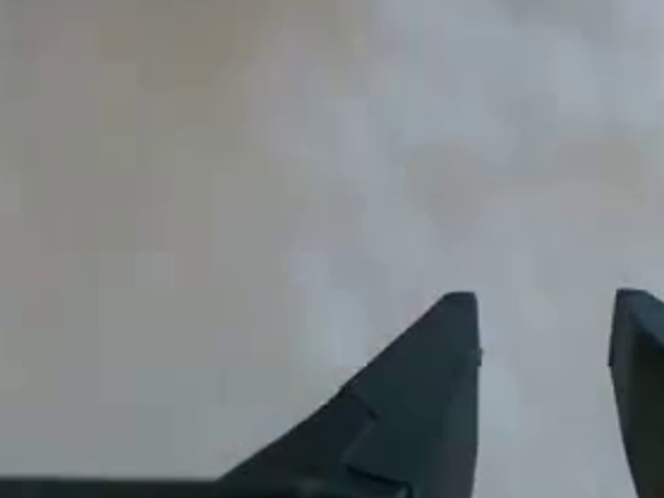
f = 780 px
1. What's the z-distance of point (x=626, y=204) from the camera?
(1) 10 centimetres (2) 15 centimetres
2
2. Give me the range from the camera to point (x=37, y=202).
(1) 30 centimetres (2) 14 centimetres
2
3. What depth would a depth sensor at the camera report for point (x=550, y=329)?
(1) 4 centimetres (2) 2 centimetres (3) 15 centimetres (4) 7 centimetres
3
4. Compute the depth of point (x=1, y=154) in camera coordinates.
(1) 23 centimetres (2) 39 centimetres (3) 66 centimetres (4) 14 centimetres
4
